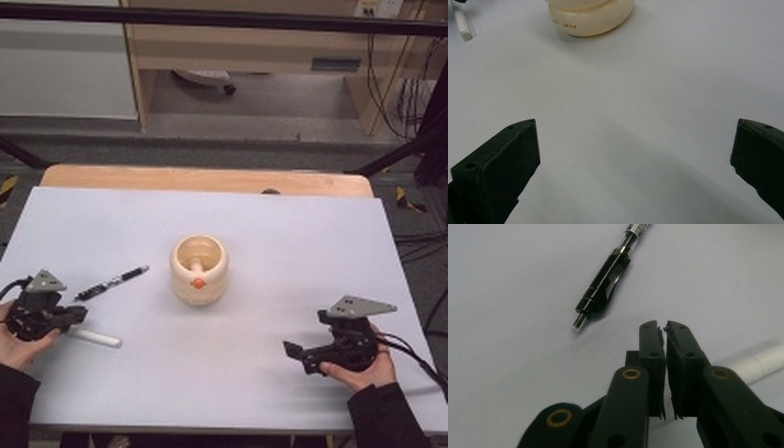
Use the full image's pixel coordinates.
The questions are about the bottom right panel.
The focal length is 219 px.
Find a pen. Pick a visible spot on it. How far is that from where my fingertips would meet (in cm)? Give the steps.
Where the fingertips would meet: at (658, 341), depth ≈ 11.4 cm
Pen: at (614, 269), depth ≈ 14.0 cm
Forward = object depth − fingertip depth = 14.0 − 11.4 = 2.6 cm
Right of the fingertips ≈ -2.6 cm
Down from the fingertips ≈ -4.5 cm
Straight-line distance = √(forward² + right² + down²) = √(2.6² + (-2.6)² + (-4.5)²) = 5.8 cm
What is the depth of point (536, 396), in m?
0.118
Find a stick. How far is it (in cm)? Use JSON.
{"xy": [760, 360], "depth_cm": 12.8}
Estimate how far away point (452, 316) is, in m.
0.132
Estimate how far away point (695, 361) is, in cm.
7.4
